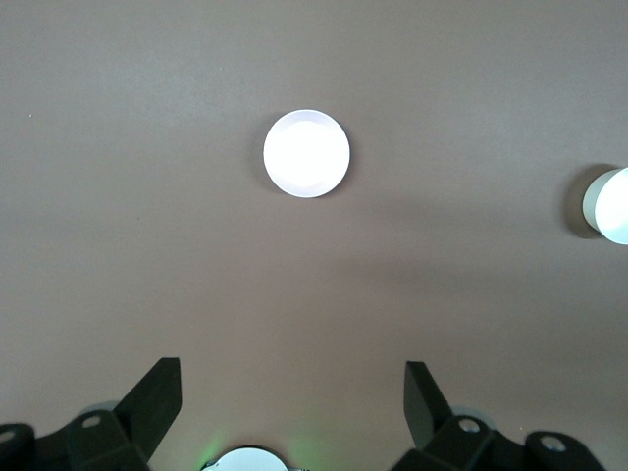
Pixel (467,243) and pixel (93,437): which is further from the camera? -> pixel (467,243)
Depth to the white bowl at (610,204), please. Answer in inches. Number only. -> 21.5
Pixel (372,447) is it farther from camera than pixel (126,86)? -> Yes.
